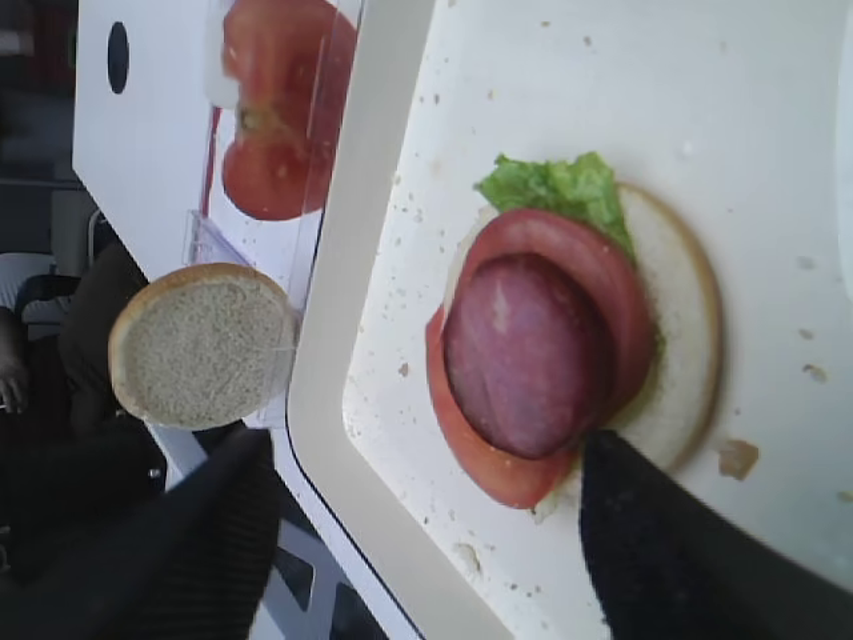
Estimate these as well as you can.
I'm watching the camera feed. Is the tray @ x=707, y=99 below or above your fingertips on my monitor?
In the camera image, the tray @ x=707, y=99 is above the fingertips.
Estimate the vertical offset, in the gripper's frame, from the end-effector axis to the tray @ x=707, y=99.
The up/down move of the end effector in its own frame that lines it up with the tray @ x=707, y=99 is 6.1 cm up.
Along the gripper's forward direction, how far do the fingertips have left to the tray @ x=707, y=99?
Looks like 7.1 cm.
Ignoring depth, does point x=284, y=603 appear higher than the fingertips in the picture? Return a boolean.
False.
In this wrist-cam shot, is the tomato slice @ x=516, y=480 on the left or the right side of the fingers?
The tomato slice @ x=516, y=480? right.
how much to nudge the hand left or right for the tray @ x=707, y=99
6.9 cm right, roughly.
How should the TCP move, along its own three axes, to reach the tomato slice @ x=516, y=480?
You'd move 2.6 cm right, 4.7 cm down and 6.2 cm forward.
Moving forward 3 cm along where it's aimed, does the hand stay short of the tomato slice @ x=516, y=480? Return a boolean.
true
